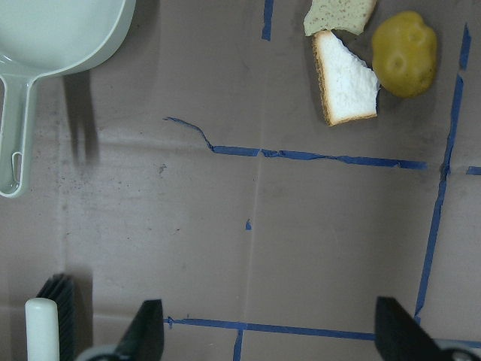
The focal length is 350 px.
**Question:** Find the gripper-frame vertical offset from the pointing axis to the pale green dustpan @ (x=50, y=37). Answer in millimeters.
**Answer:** up: 200 mm

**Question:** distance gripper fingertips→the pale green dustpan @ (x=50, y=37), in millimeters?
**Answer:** 425 mm

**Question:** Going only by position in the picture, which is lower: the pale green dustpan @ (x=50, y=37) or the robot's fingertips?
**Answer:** the robot's fingertips

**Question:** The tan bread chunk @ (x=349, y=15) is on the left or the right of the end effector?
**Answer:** right

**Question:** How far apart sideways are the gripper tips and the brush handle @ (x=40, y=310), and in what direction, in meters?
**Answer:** left: 0.255 m

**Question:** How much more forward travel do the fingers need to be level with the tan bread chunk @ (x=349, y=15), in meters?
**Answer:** 0.266 m

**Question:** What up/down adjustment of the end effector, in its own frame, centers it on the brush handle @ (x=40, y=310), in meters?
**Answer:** down: 0.127 m

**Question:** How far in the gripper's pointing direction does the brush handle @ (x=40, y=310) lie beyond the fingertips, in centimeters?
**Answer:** 24.6 cm

